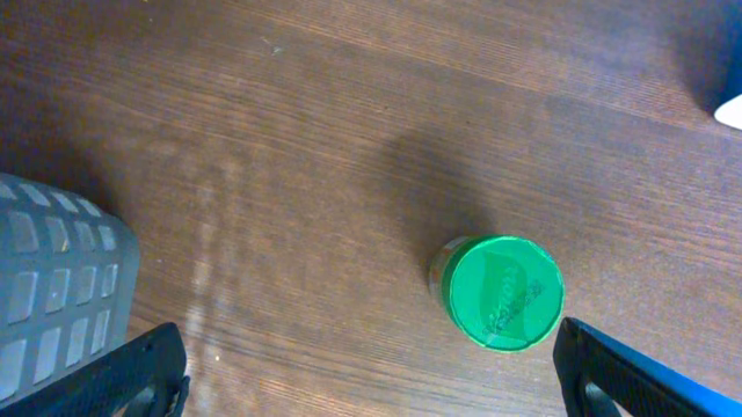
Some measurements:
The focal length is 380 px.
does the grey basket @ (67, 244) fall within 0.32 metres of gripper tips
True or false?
true
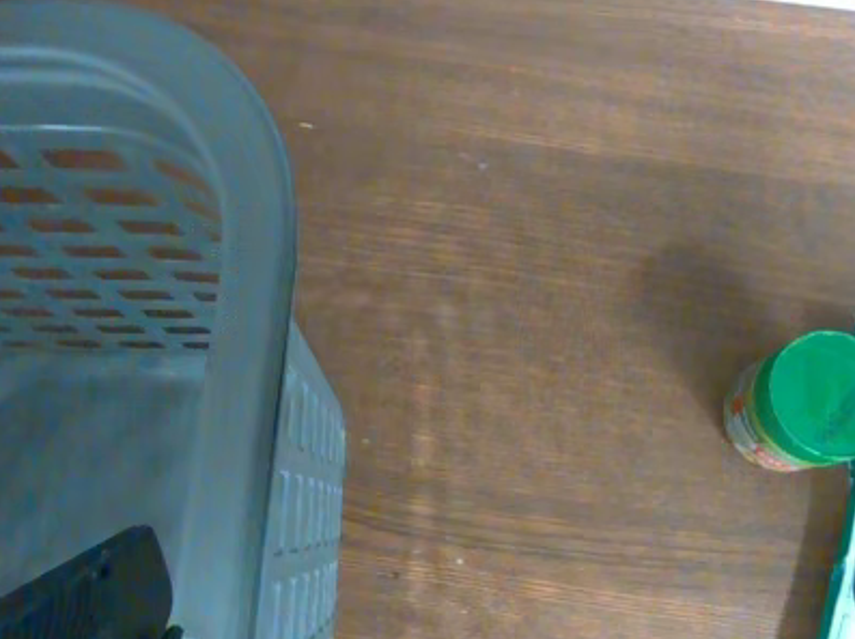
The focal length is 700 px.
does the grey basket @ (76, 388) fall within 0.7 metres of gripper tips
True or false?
true
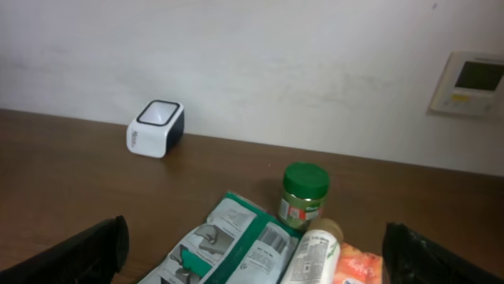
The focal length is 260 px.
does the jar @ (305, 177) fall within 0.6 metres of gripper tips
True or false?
true
